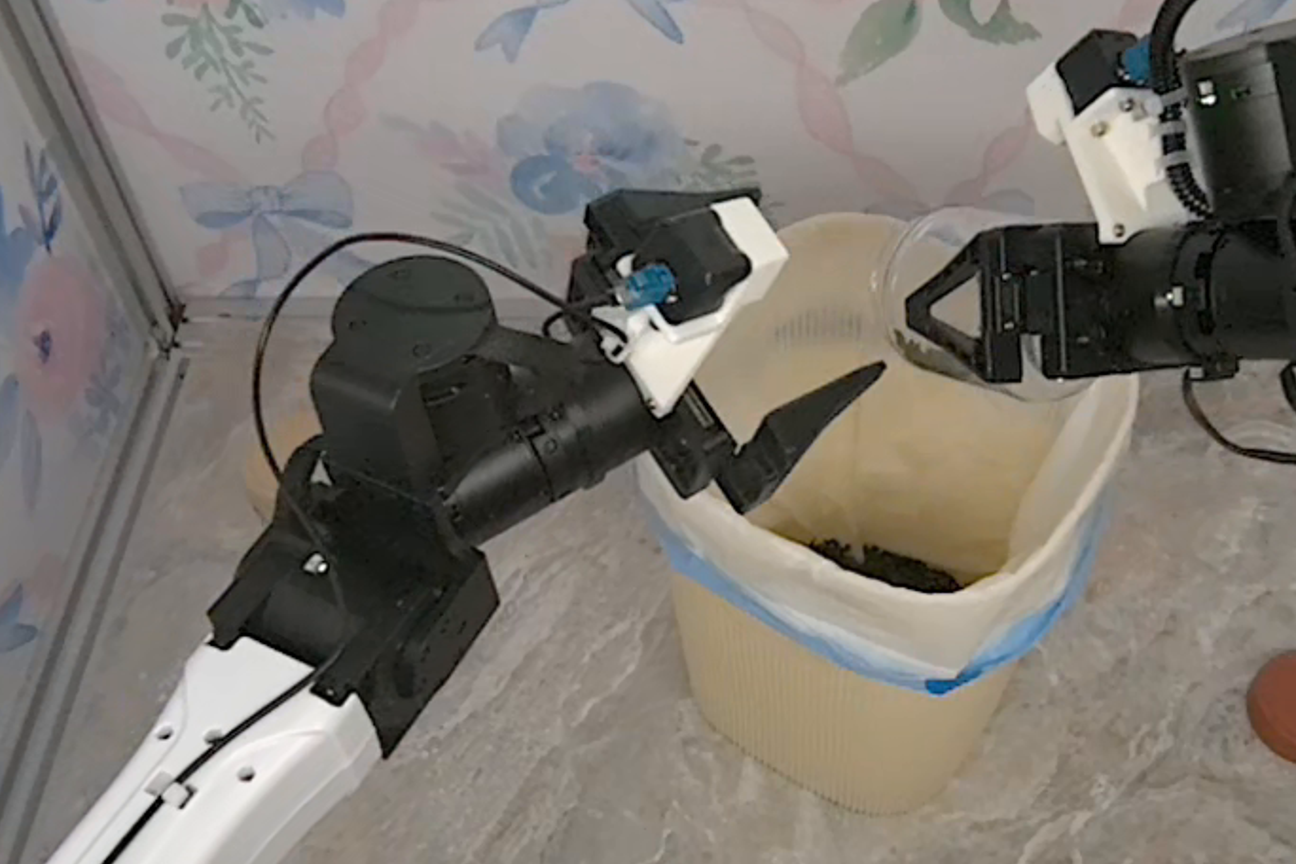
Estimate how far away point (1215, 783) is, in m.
0.96
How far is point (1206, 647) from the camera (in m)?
1.03
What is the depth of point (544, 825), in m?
0.94
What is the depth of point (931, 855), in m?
0.92
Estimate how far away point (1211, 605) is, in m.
1.05
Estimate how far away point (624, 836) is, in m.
0.93
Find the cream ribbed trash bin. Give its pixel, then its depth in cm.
(859, 749), 96.8 cm
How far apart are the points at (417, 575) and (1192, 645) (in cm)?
67.3
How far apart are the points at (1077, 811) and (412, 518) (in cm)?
58.4
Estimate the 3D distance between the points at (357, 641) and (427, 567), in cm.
5.6
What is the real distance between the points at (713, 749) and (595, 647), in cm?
11.9
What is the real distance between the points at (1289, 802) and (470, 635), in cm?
63.9
